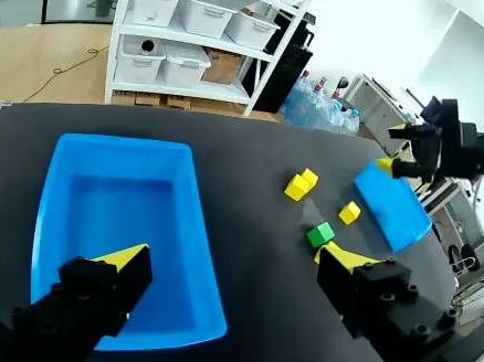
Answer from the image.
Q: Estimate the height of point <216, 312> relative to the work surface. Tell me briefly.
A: Point <216, 312> is 0.070 m above the work surface.
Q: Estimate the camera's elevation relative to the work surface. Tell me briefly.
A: The camera is 0.277 m above the work surface.
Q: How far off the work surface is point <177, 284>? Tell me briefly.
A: Measured up from the work surface, point <177, 284> is at 0.000 m.
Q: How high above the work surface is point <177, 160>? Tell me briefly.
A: Measured up from the work surface, point <177, 160> is at 0.052 m.
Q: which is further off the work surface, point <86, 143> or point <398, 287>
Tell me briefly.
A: Of point <86, 143> and point <398, 287>, point <398, 287> is higher.
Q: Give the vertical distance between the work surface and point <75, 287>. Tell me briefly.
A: Relative to the work surface, the height of point <75, 287> is 0.190 m.
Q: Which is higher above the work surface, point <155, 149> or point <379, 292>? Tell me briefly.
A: The one that's higher is point <379, 292>.
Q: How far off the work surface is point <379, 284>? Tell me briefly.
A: Point <379, 284> is 0.230 m above the work surface.
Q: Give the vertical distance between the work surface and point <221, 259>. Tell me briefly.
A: Measured up from the work surface, point <221, 259> is at 0.000 m.
